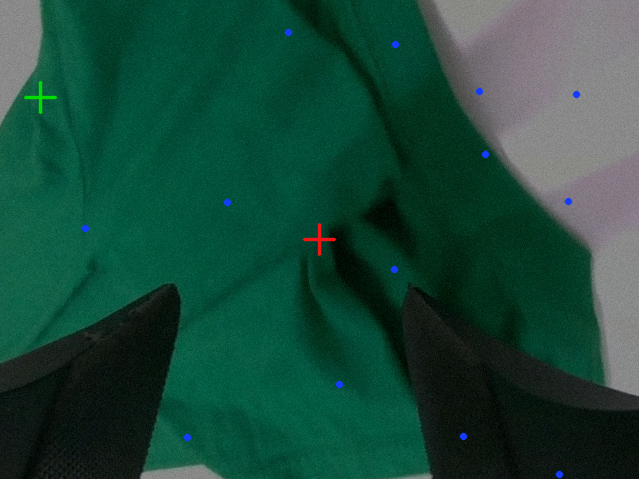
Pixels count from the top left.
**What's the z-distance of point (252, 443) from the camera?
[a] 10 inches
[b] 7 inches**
a

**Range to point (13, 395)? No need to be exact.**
3 inches

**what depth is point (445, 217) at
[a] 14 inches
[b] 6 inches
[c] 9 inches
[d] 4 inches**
b

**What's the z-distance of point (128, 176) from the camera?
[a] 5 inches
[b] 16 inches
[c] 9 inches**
c

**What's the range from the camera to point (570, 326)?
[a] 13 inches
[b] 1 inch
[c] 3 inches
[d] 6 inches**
d

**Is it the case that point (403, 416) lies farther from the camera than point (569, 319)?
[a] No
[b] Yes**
b

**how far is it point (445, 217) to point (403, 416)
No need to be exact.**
3 inches

